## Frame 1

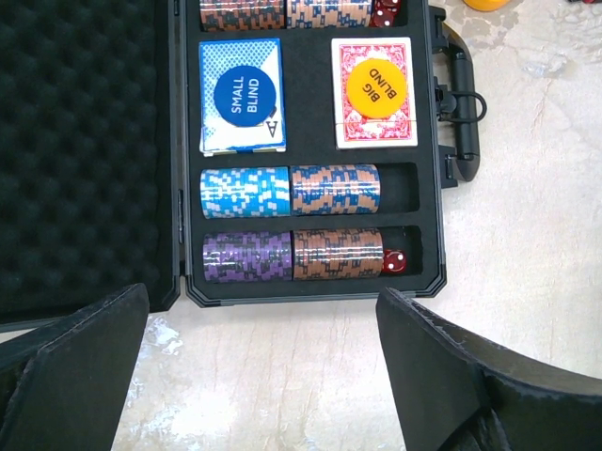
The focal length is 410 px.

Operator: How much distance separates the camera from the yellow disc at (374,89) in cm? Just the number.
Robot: 32.7
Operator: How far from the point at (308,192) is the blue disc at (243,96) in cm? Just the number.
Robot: 9.1
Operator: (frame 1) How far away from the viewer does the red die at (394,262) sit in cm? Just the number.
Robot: 33.6
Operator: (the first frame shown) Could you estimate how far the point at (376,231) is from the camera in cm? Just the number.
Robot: 32.2
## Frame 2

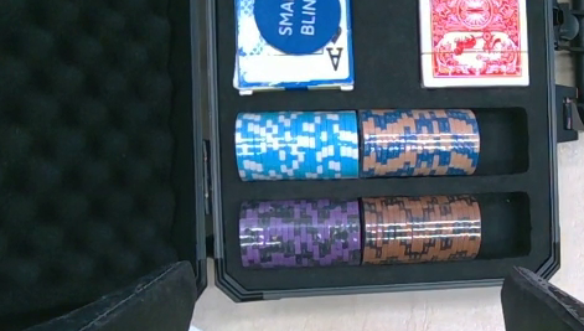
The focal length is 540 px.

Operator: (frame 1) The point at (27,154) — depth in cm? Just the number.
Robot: 25.5
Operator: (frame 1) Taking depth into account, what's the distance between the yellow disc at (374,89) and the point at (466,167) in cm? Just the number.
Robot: 11.0
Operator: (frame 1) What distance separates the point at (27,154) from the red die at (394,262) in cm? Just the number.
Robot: 27.9
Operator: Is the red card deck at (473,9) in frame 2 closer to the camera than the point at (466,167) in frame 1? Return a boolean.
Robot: true
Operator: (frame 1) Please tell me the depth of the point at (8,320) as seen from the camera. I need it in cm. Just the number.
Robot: 23.1
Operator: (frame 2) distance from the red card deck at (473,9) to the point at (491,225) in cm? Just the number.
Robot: 13.1
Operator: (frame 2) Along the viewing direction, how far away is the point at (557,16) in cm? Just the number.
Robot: 31.5
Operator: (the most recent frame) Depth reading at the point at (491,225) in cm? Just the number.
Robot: 31.7
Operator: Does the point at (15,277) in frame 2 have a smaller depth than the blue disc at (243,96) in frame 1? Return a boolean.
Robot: true
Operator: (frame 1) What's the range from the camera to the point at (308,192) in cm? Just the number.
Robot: 31.0
